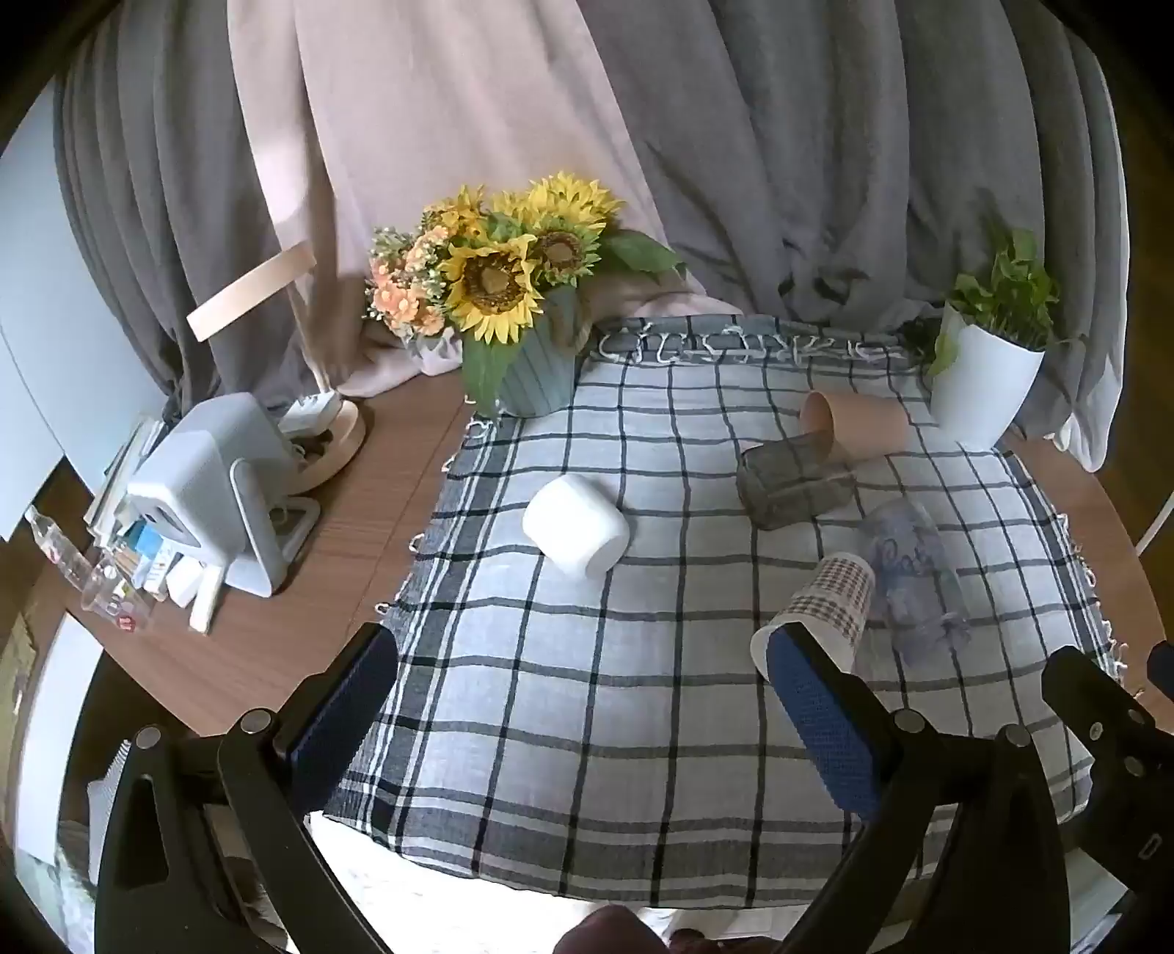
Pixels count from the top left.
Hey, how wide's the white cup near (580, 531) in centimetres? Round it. 8 cm
